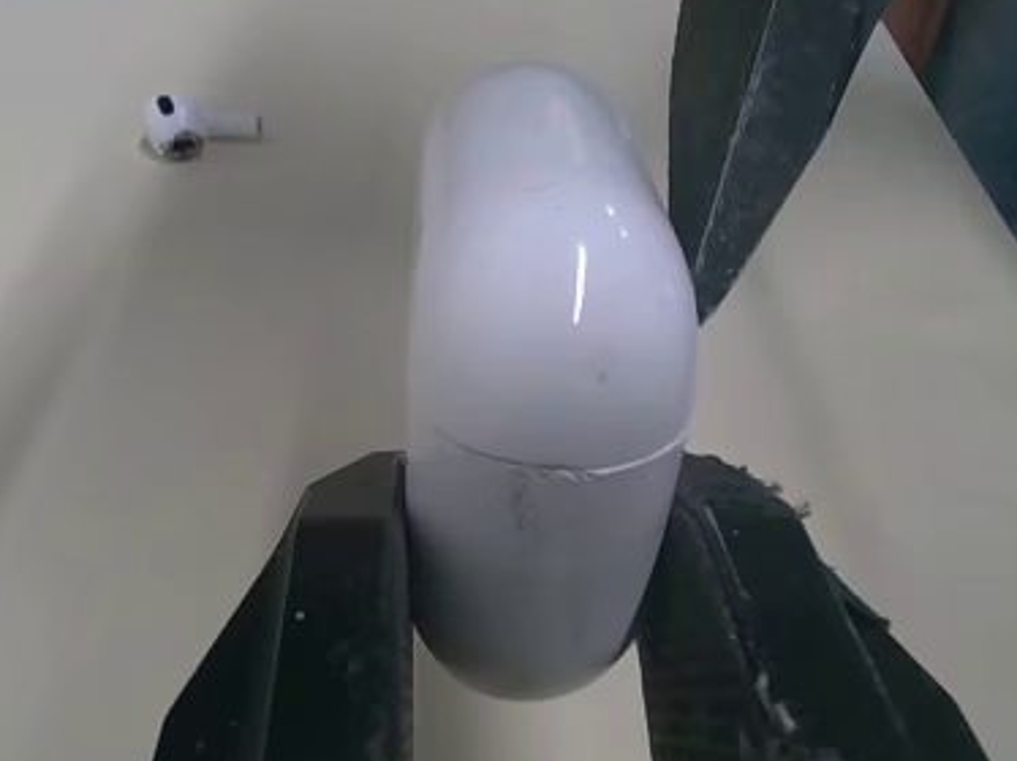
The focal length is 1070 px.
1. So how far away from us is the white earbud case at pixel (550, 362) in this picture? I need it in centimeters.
6.8 cm
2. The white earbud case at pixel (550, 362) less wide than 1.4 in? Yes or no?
Yes
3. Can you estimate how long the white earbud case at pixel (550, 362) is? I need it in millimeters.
50 mm
